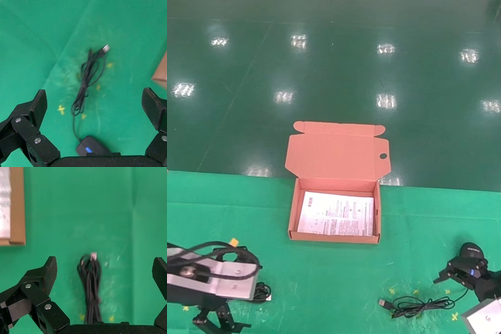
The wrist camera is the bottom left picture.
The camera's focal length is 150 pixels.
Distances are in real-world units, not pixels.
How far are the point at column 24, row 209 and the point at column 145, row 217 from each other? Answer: 25.3 centimeters
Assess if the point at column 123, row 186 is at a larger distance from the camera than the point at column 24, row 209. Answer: nope
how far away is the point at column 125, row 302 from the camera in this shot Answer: 29.9 centimeters
